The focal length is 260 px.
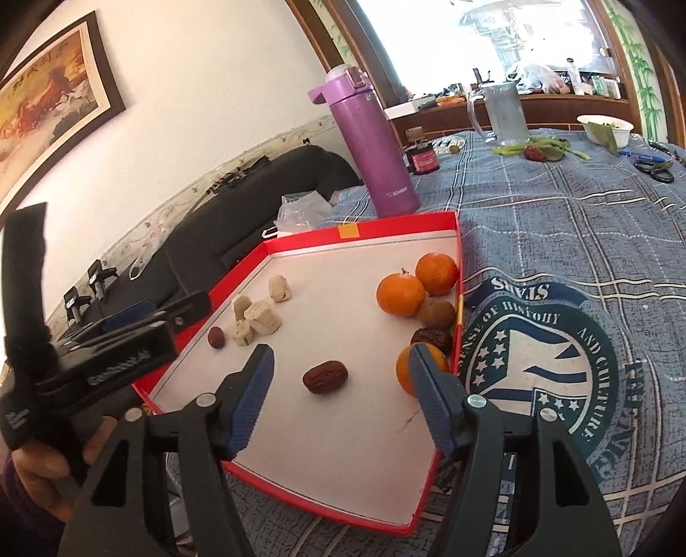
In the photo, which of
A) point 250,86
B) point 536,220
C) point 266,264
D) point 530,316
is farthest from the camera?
point 250,86

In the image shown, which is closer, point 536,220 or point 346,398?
point 346,398

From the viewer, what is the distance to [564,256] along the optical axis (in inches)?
6.36

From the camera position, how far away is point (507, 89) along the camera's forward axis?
0.316 metres

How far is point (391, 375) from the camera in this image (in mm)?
153

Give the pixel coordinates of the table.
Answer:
(557, 223)

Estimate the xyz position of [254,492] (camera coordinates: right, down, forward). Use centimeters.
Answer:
(-5.0, 12.4, 11.4)

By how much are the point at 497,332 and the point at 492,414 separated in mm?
87

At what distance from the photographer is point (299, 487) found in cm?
11.2

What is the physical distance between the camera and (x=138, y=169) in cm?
90.7

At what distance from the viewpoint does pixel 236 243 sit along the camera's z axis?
3.429ft

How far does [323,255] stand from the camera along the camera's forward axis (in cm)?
31.7

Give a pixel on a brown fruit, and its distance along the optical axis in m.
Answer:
[437,313], 0.155 m

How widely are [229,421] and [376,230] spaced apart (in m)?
0.253

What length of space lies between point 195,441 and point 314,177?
1.335 meters

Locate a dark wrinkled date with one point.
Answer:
(432, 339)

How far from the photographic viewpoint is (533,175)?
280 mm

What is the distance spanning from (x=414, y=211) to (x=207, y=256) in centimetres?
90.2

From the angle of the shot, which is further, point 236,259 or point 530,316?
point 236,259

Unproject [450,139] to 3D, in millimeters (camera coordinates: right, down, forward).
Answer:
(286, -372, 566)
